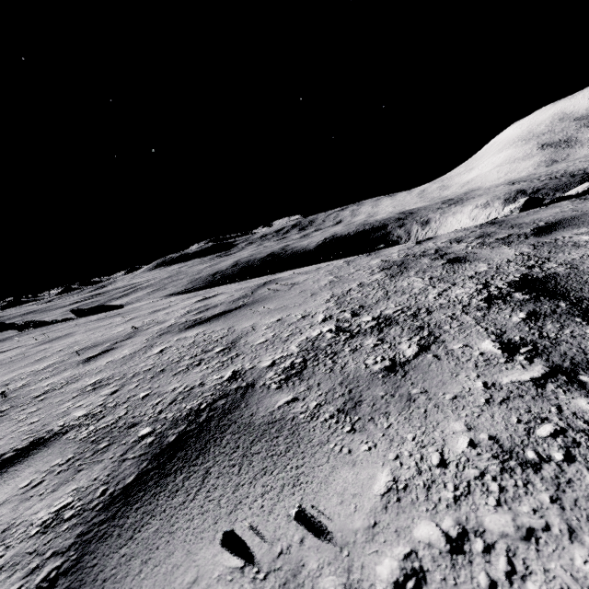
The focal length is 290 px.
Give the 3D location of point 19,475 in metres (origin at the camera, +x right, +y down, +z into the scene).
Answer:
(-1.27, 0.84, 1.36)

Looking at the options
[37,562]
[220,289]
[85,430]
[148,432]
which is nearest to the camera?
[37,562]

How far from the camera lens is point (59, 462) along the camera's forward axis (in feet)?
4.52

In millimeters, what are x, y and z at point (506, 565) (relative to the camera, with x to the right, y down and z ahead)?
(419, 535, 581)

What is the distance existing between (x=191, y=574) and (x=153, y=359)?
2.13 metres

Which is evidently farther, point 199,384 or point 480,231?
point 480,231

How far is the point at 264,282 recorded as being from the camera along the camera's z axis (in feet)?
17.9

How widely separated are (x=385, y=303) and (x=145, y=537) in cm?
203

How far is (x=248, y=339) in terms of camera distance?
244cm

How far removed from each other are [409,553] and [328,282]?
10.8 feet

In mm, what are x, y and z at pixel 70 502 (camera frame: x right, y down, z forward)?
(-834, 772, 1096)

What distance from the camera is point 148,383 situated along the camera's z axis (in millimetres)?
2064

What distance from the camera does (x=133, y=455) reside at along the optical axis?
1277 millimetres

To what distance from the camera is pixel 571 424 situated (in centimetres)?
85

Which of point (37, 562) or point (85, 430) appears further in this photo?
point (85, 430)

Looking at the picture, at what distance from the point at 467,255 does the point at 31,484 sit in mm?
3851

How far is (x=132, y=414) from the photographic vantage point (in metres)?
1.66

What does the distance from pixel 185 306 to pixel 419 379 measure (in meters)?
4.59

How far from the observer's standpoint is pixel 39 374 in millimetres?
3211

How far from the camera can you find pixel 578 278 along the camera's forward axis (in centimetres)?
184

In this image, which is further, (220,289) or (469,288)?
(220,289)

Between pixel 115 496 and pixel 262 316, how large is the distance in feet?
6.84

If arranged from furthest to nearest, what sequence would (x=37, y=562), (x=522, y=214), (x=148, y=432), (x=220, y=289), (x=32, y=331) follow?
(x=32, y=331)
(x=220, y=289)
(x=522, y=214)
(x=148, y=432)
(x=37, y=562)
